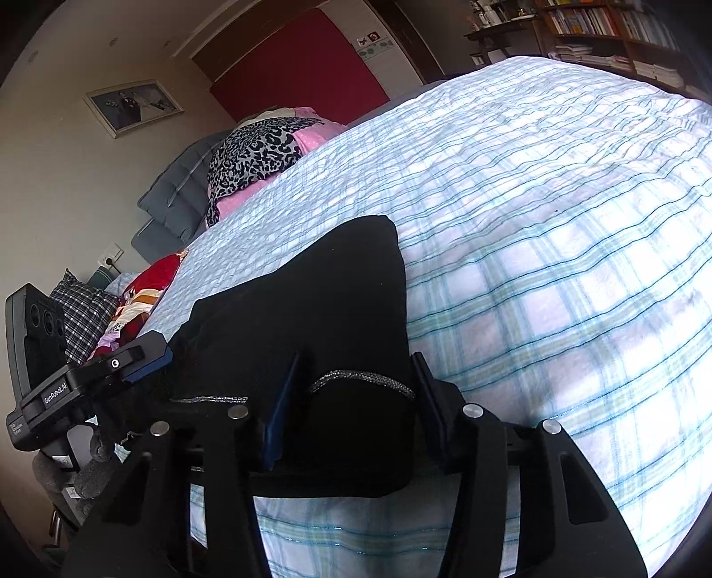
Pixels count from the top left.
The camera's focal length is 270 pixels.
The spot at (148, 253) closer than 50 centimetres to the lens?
No
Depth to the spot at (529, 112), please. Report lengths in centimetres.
25
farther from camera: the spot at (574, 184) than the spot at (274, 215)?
No
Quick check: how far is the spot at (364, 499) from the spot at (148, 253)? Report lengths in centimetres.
166
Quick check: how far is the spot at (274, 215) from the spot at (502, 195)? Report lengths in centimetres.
50
